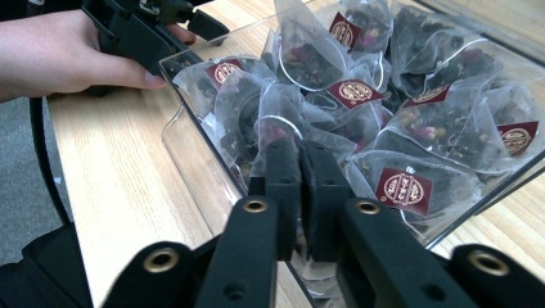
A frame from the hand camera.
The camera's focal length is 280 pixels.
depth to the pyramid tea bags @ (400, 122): 12.9 cm.
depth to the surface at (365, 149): 13.1 cm.
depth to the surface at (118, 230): 19.6 cm.
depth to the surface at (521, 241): 18.5 cm.
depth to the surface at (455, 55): 14.6 cm.
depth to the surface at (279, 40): 15.3 cm.
